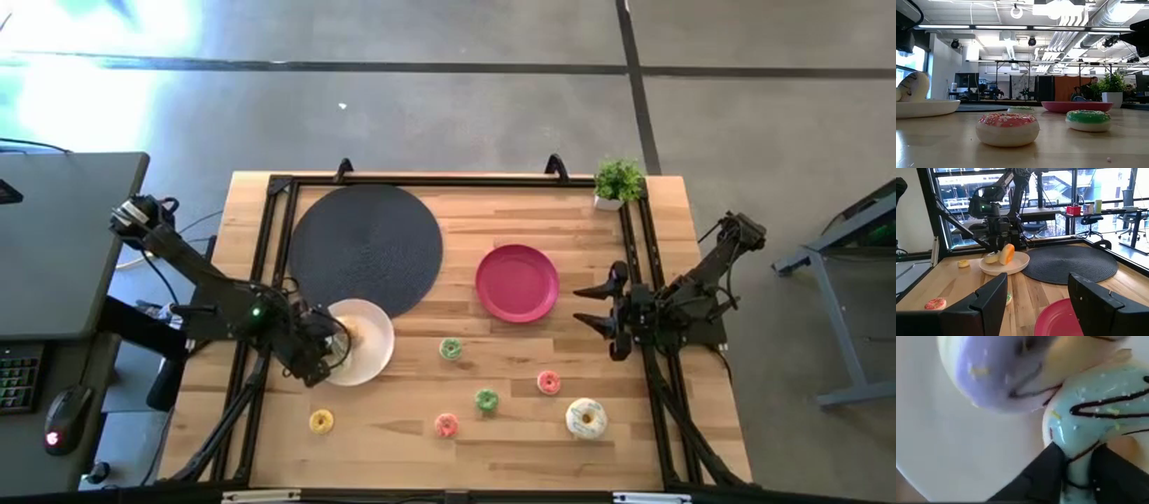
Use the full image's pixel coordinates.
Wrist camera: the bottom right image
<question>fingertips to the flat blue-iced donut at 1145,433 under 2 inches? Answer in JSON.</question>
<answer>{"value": true}</answer>
